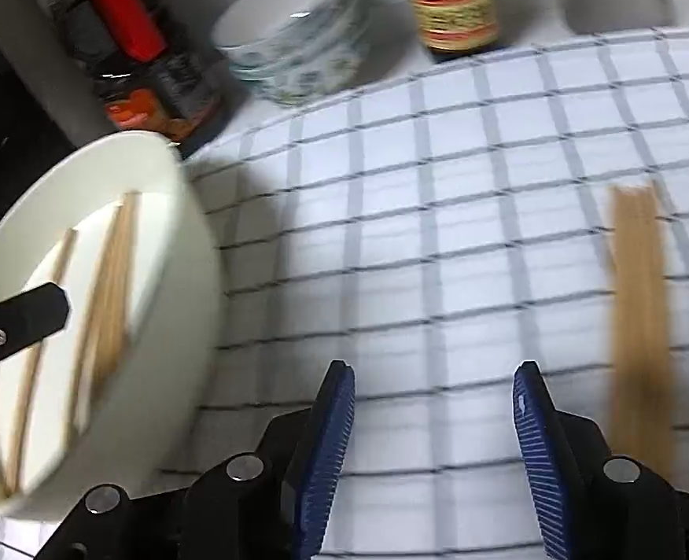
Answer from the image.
**Question:** Distance of pixel (x=326, y=351) from the lens?
[1] 26.1cm [2] 18.5cm
**Answer:** 1

**Question:** Which is at less depth: pixel (x=202, y=263) or pixel (x=157, y=152)?
[1] pixel (x=157, y=152) [2] pixel (x=202, y=263)
**Answer:** 2

**Question:** Tell me the distance from the viewpoint to pixel (x=234, y=190).
[1] 36.2cm [2] 17.8cm
**Answer:** 1

